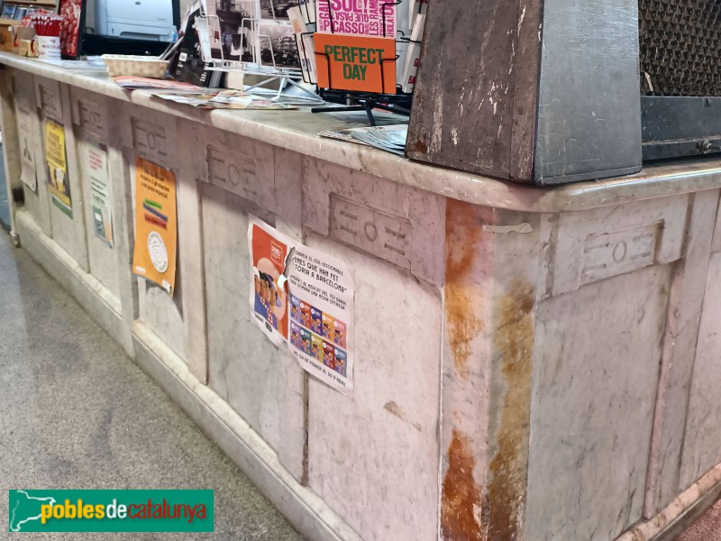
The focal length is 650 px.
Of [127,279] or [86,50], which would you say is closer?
[127,279]

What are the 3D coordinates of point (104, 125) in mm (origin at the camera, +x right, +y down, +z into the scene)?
(-797, -451, 2014)

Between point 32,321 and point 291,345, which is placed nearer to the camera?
point 291,345

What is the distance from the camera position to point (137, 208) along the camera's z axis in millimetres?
1930

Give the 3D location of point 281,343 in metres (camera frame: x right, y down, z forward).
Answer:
(-0.16, 0.15, 1.32)

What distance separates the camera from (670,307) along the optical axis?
1.12 m

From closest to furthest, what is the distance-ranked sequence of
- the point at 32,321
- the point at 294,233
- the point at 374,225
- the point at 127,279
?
the point at 374,225 → the point at 294,233 → the point at 127,279 → the point at 32,321

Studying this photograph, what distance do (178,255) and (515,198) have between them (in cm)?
125

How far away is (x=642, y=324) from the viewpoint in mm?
1084

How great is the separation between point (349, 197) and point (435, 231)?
210mm

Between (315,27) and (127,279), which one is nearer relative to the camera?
(315,27)

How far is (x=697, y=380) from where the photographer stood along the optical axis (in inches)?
48.7

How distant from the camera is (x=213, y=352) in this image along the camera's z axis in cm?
167

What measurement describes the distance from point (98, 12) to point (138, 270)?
4.69 feet

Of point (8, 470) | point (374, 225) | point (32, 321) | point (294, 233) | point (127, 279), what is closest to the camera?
point (374, 225)

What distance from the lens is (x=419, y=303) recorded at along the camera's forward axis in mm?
958

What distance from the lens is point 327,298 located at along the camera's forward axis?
1.15 metres

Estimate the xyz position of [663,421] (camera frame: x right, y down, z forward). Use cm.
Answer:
(55, 28, 118)

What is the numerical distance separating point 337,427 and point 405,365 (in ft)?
0.91

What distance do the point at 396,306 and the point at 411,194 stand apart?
190 millimetres

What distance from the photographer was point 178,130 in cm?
157

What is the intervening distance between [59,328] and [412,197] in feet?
6.38

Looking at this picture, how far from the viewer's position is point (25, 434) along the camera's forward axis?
178cm
